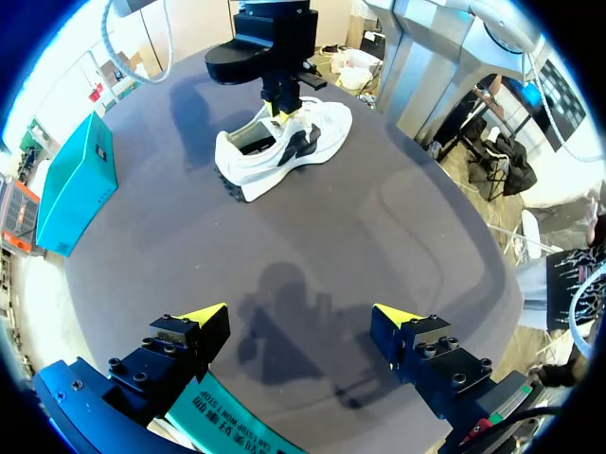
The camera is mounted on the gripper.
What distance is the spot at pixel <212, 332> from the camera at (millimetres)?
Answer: 82 mm
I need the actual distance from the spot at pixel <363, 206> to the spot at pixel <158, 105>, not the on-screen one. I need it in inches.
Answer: 28 in
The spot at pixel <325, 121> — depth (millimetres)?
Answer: 318 mm
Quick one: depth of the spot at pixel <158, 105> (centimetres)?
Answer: 44 cm
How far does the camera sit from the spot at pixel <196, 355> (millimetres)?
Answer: 63 mm
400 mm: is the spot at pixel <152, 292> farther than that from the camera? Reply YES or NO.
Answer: NO
